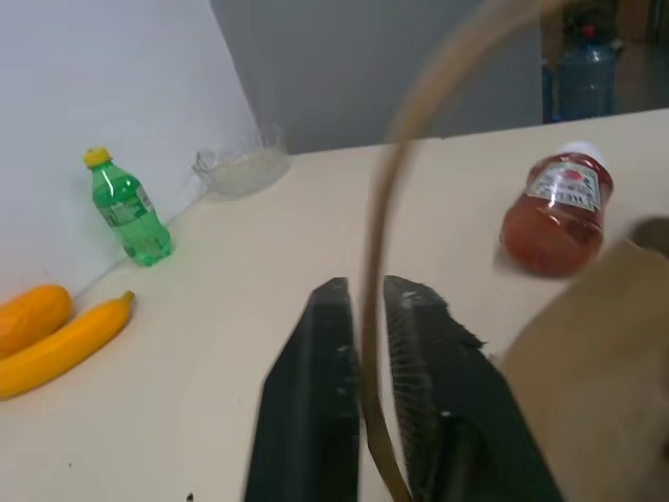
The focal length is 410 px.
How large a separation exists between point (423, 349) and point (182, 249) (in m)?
0.565

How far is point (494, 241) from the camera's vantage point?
0.375 meters

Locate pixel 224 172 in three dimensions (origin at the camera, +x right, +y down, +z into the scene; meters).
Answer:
(-0.177, -0.128, 0.658)

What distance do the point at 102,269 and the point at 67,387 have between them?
0.238 metres

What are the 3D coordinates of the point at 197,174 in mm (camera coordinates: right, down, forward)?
(-243, -138, 726)

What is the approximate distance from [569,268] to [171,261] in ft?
1.551

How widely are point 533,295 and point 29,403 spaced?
463 mm

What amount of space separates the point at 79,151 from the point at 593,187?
600mm

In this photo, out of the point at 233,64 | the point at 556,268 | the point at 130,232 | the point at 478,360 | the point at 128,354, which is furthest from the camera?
the point at 233,64

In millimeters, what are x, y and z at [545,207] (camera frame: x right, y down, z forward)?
(155, -33, 303)

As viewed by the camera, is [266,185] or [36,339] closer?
[36,339]

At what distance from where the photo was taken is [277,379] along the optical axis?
6.7cm

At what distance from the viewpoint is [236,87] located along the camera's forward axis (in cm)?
79.8

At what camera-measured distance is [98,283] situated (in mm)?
571

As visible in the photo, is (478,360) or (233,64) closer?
(478,360)

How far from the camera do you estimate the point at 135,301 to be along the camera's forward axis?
19.52 inches

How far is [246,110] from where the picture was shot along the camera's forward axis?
82.3 cm

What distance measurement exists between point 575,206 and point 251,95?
67.6 centimetres

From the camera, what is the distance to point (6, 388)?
1.312ft

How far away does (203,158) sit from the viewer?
0.725 meters

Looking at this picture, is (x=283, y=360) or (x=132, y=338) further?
(x=132, y=338)

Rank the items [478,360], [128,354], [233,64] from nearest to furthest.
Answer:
[478,360] → [128,354] → [233,64]

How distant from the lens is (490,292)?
1.068ft
